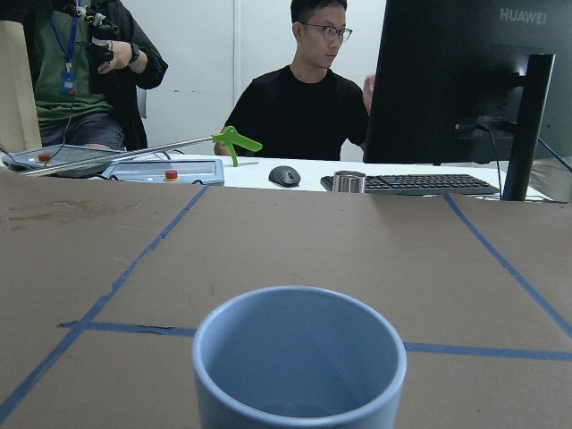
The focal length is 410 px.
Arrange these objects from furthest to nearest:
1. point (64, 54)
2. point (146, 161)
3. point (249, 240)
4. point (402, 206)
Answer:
point (64, 54) > point (146, 161) > point (402, 206) > point (249, 240)

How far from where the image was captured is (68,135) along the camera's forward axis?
1.609 meters

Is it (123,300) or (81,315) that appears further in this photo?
(123,300)

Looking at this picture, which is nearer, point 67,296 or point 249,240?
point 67,296

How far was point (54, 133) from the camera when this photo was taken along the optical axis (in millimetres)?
1614

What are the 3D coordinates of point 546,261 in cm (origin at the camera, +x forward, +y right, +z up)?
(47.0, 29.6, -5.5)

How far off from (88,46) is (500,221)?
1.604m

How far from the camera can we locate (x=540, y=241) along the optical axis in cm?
52.6

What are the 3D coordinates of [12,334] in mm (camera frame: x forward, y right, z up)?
(316, -211, -93)

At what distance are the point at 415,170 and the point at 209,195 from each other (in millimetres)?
806

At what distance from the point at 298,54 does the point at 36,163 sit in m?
0.856

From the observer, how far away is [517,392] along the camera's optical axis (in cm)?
27.7

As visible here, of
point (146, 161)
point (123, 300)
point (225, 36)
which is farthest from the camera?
point (225, 36)

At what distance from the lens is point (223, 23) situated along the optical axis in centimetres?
238.8

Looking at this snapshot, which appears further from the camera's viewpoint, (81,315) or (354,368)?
(81,315)

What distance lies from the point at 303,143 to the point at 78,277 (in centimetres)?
114.6

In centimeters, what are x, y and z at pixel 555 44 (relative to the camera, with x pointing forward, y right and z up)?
(75.9, 49.6, 31.2)

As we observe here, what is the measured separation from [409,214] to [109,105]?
4.882 feet

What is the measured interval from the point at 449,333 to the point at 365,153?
468 millimetres

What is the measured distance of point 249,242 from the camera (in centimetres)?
49.4

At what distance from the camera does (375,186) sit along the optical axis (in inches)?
41.17

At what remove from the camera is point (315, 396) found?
0.199 metres

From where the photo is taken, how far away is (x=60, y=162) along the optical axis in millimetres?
1096
